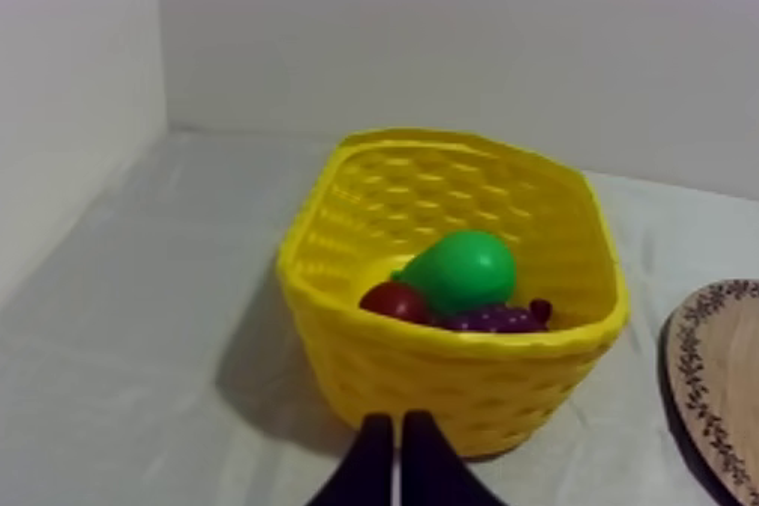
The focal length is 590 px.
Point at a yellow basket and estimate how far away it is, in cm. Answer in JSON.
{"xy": [481, 392], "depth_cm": 28.1}
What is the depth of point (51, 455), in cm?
31.5
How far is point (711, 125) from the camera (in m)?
0.610
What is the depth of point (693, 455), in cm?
33.8
